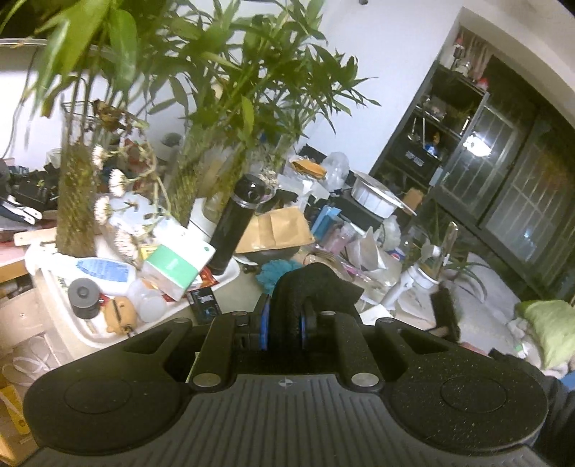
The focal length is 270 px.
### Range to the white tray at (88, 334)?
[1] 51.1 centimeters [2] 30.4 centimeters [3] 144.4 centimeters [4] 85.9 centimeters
2

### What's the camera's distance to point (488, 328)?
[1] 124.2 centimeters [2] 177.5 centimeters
1

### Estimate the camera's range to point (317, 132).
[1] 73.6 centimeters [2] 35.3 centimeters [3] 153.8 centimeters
3

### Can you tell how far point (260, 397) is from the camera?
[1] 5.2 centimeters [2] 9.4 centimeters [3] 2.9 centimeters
1

